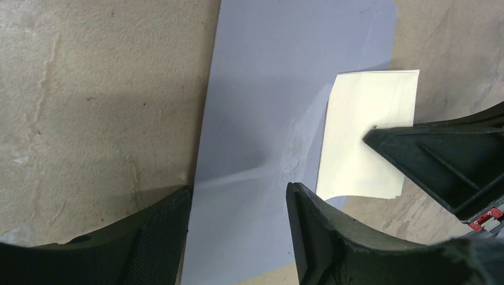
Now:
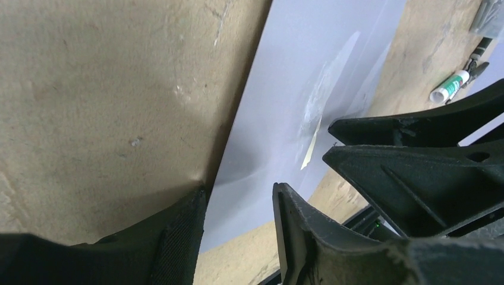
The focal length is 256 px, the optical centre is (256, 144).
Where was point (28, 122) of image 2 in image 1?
[155, 133]
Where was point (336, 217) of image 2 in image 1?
hidden
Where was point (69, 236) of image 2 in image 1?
hidden
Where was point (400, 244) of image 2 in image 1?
on the gripper
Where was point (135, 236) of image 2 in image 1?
on the gripper
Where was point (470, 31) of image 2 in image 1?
out of view
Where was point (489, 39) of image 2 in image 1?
out of view
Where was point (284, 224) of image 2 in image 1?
on the gripper
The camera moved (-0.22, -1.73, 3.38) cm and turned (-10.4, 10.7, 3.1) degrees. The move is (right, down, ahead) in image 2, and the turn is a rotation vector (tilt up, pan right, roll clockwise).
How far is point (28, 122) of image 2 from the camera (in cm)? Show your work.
Same point in image 1: (155, 133)
Lens distortion: small
With the camera's turn undone = (155, 133) rotated by (10.4, -10.7, -3.1) degrees = (89, 90)
Disparity in x = 89 - 28 = 61 px
Pixels from centre = 89 - 256 = -167 px
Depth = (focal length * move right - pixels from centre * move ahead) / disparity = (256 * (-0.22) - (-167) * 3.38) / 61 = (-56.32 - (-564.46)) / 61 = 508.14 / 61 = 8.3 cm
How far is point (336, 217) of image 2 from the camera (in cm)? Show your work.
Same point in image 1: hidden, so can't triangulate
Depth by eye: about 35.6 cm
